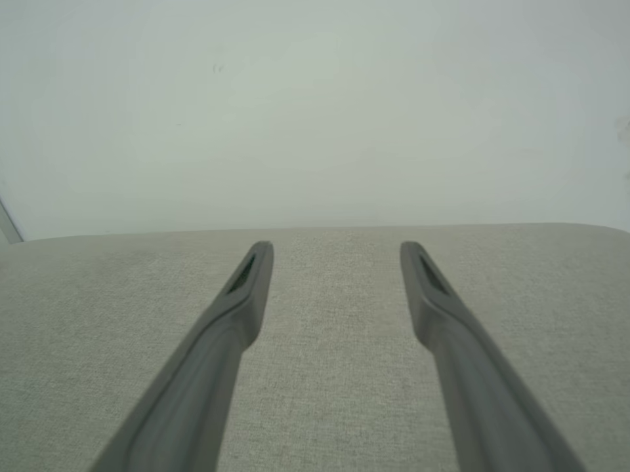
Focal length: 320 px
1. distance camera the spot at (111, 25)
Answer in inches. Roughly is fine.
I'd say 23in.
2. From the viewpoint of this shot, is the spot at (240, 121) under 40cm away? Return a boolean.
False
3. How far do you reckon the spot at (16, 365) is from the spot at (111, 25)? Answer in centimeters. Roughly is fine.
Around 59cm, point to point.
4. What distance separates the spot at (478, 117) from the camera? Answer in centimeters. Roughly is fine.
Roughly 54cm.
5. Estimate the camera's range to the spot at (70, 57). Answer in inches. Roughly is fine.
I'd estimate 24in.
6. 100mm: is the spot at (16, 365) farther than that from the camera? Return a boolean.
True
